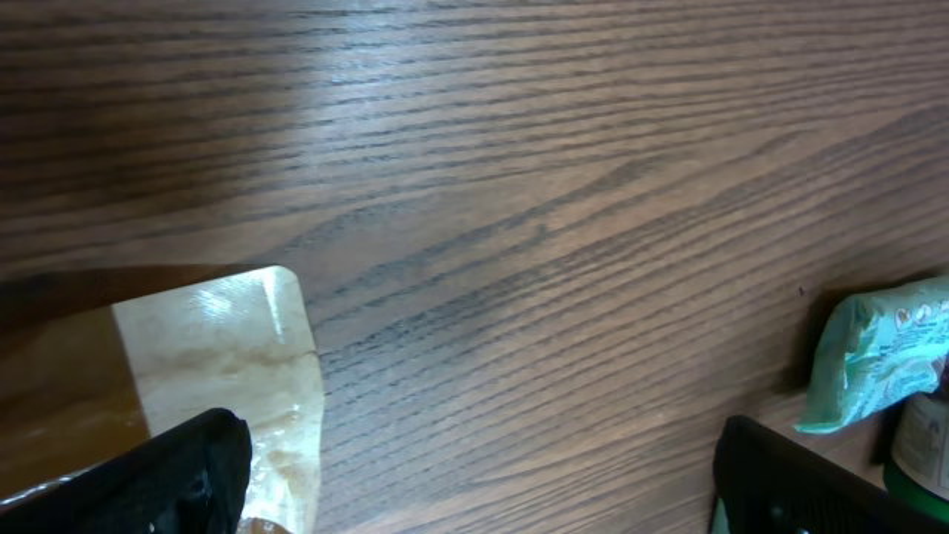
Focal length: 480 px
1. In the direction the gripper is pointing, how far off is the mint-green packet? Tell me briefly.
Around 119 mm forward.
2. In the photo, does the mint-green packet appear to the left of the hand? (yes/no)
no
